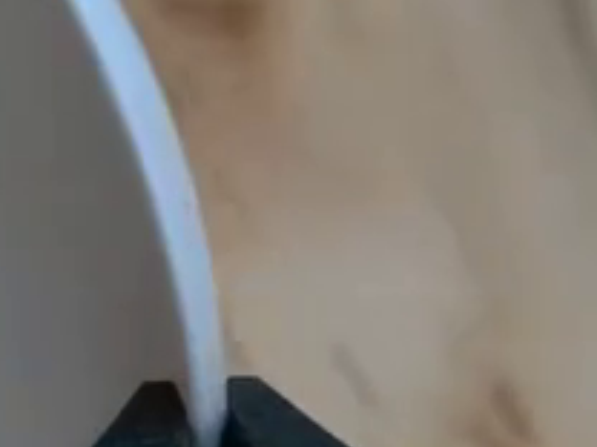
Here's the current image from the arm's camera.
1. Is the spot at (454, 353) or the spot at (153, 365) the nearer one?
That's the spot at (153, 365).
2. Let me know the depth of the spot at (308, 353). No need to be exact.
That's 19 centimeters.
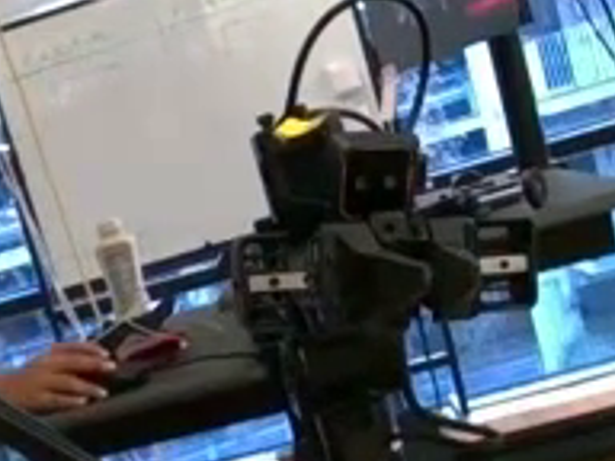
3. Is the spot at (177, 107) or the spot at (478, 251) the nearer one?
That's the spot at (478, 251).
4. Let me know the depth of the spot at (174, 449). No need to be exact.
That's 112 centimeters.
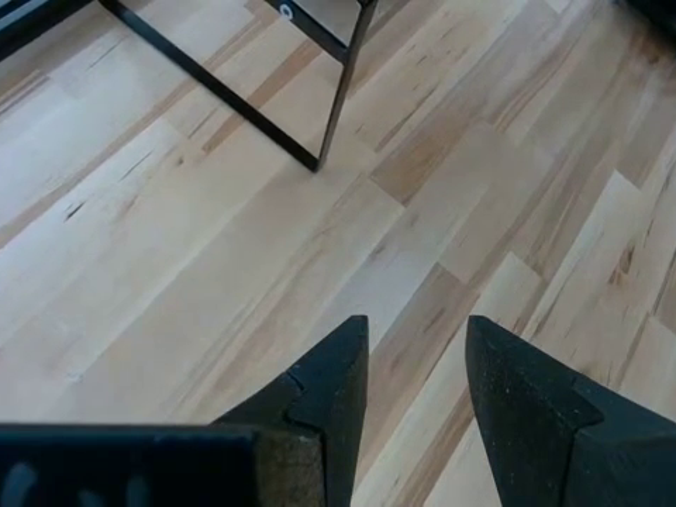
5. Is the spot at (202, 337) or the spot at (334, 392) the nearer one?
That's the spot at (334, 392).
6. Let me know the depth of the spot at (52, 383). No need to be exact.
That's 28 centimeters.
